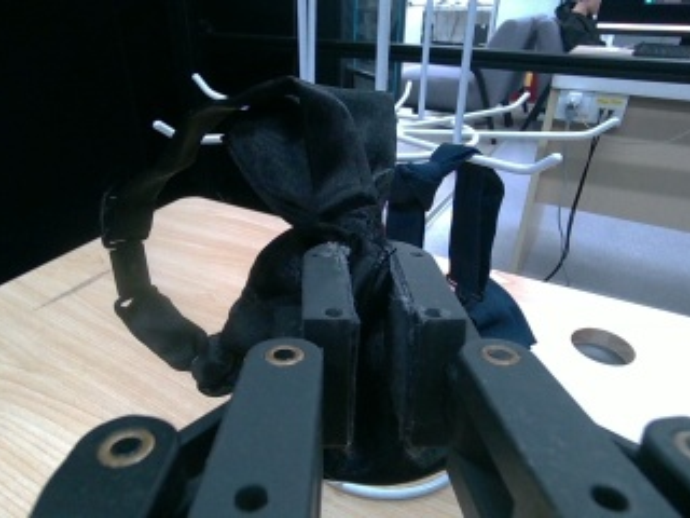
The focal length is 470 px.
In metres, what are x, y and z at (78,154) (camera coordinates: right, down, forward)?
(-0.675, -0.265, 1.156)

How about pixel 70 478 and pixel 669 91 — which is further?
pixel 669 91

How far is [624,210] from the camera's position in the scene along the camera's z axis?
1.37 m

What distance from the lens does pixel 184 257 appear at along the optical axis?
52.1cm

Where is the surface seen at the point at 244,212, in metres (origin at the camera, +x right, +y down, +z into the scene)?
(-0.135, -0.062, 0.624)

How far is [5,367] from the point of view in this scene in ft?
1.20

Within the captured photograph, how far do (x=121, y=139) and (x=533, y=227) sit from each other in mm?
1295

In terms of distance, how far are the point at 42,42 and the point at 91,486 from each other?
1258 millimetres

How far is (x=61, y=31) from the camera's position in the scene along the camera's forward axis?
1036 millimetres

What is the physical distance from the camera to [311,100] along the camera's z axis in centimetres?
11.1

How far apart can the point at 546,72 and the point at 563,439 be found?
1097 millimetres

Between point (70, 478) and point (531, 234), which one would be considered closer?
point (70, 478)

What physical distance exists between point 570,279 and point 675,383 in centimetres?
144.4

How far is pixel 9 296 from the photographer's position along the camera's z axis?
0.45 meters

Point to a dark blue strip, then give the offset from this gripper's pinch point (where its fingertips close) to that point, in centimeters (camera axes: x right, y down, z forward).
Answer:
(473, 232), offset (5.2, -1.8, 9.6)

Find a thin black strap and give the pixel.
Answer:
(134, 268)

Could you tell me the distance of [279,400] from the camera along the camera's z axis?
0.06 metres

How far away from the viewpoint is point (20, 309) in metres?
0.43

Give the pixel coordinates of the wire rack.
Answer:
[516, 134]

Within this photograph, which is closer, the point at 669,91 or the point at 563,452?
the point at 563,452
